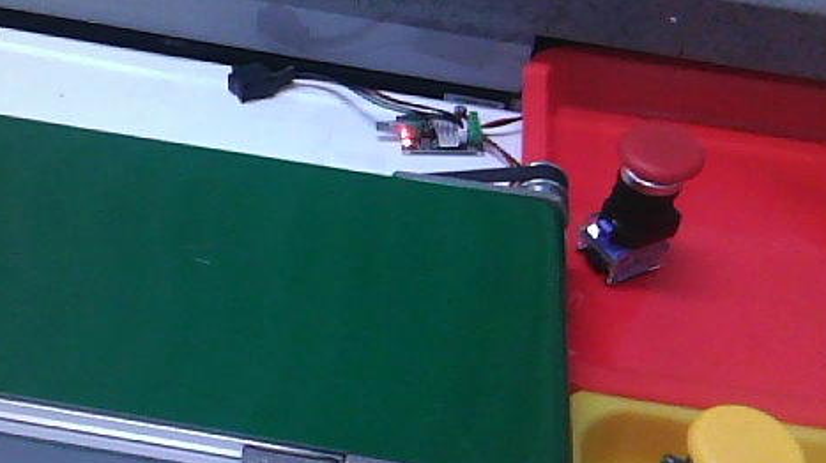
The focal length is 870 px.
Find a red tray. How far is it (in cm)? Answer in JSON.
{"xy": [768, 311], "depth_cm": 43.7}
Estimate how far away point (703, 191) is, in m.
0.49
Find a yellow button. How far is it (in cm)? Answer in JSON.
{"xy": [745, 453], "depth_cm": 29.0}
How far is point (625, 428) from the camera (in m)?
0.36
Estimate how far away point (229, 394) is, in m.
0.30
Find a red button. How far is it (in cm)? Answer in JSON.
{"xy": [662, 152], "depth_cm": 39.3}
